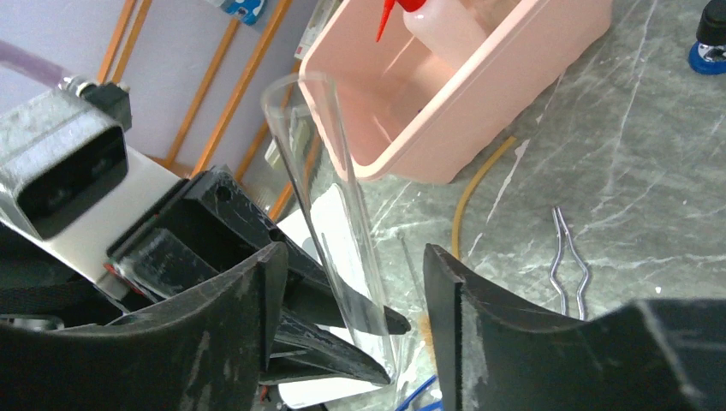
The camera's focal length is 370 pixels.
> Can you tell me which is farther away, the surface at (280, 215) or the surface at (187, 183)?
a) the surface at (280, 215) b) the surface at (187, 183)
a) the surface at (280, 215)
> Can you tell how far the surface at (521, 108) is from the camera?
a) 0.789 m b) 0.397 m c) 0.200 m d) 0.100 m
b) 0.397 m
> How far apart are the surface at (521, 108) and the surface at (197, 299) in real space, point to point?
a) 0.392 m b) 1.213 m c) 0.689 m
a) 0.392 m
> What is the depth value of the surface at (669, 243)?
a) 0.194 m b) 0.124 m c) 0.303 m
c) 0.303 m
